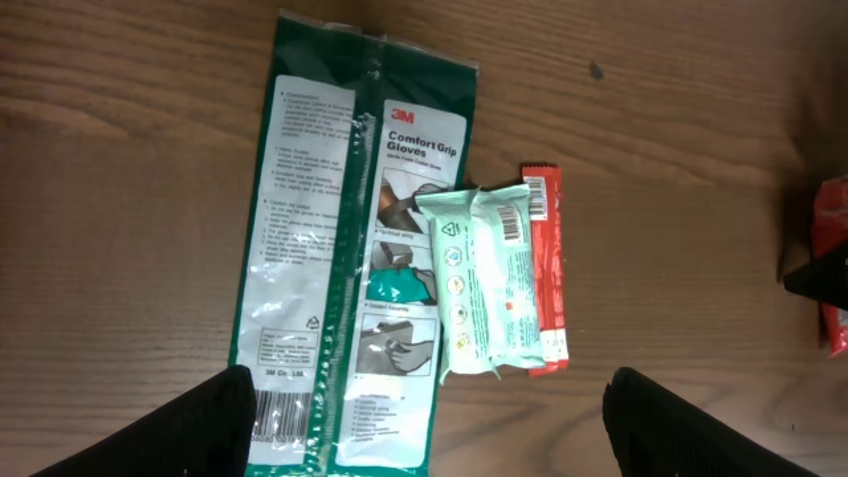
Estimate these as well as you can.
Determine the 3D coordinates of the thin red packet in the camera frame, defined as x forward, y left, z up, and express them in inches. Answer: [12.4, -3.4, -0.8]
